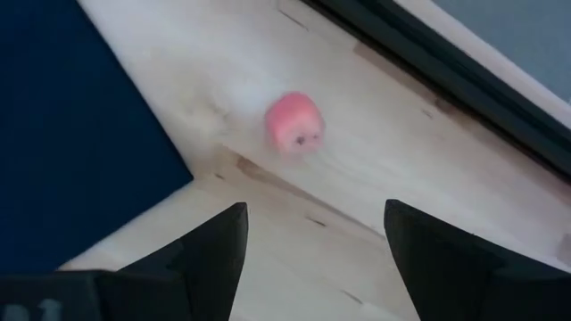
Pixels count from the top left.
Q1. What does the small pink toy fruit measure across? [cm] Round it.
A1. roughly 3 cm

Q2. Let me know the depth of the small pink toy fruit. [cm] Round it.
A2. roughly 14 cm

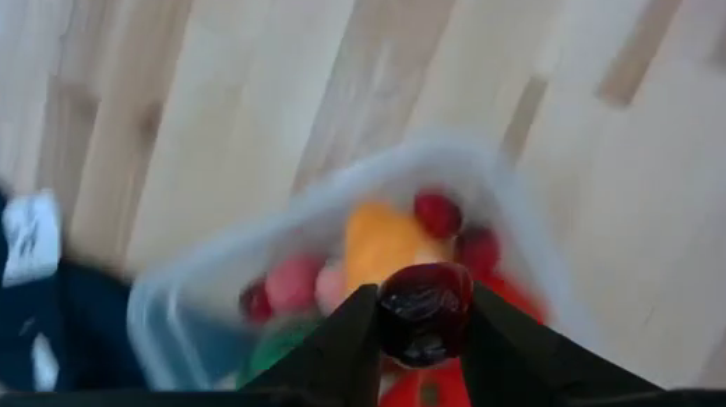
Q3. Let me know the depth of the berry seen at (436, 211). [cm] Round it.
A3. roughly 20 cm

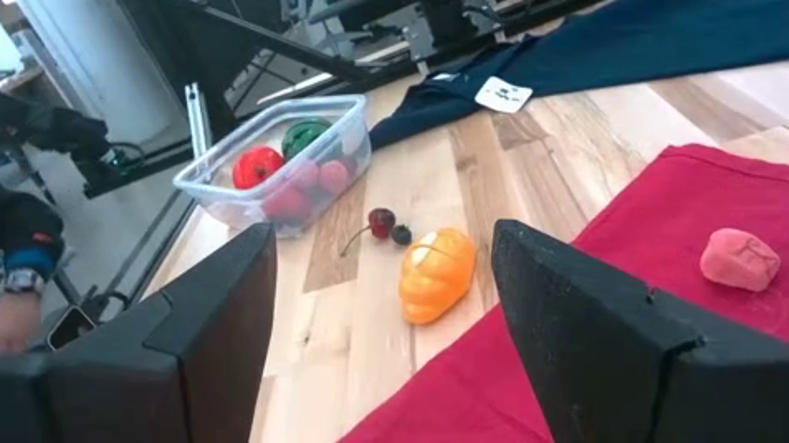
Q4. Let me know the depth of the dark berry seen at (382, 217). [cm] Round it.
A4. roughly 42 cm

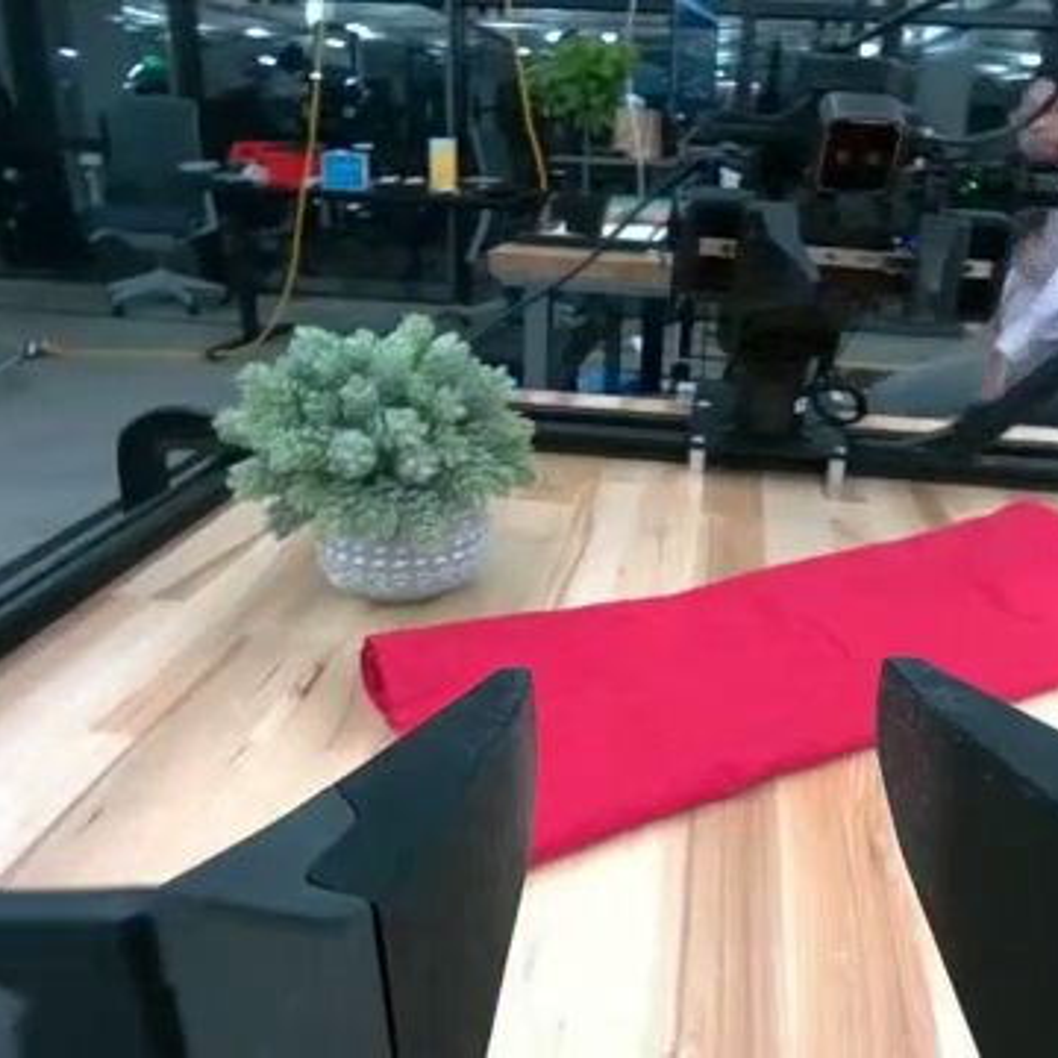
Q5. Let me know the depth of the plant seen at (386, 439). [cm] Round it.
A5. roughly 45 cm

